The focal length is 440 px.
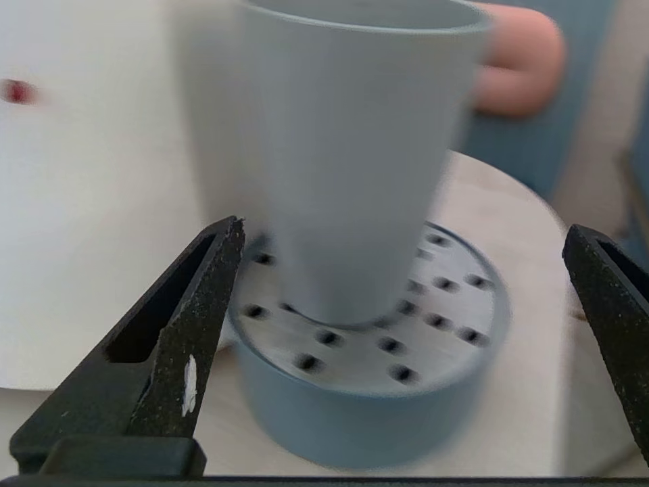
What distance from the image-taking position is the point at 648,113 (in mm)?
693

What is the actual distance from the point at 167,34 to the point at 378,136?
0.077 metres

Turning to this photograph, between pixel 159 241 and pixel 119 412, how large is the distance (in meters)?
0.119

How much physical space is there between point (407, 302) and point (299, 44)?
0.117 meters

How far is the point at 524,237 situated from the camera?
32.0 cm

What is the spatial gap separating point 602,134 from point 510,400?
99.4 cm

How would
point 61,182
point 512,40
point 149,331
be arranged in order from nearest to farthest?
point 149,331, point 61,182, point 512,40

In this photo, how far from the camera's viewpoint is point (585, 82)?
0.925m

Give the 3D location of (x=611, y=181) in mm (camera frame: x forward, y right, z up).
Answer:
(1008, 693, 150)

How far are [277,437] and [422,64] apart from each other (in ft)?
0.539

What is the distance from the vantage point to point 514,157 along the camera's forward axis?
3.529ft

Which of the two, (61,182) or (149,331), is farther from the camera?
(61,182)

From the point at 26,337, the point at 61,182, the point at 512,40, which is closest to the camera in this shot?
the point at 61,182

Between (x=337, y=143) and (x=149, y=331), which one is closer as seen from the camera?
(x=149, y=331)

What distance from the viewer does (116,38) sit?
0.462 feet

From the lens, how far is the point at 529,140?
1.038m

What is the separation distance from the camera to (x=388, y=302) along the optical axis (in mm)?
186

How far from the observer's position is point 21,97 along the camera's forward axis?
0.462ft

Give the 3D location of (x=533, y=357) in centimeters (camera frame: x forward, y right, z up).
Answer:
(22.4, 11.1, -6.0)

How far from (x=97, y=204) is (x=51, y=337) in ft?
0.242

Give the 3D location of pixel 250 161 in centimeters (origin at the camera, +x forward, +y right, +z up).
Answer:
(19.5, -3.1, 3.5)

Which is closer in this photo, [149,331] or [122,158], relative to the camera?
[149,331]

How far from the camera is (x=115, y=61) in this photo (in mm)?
144
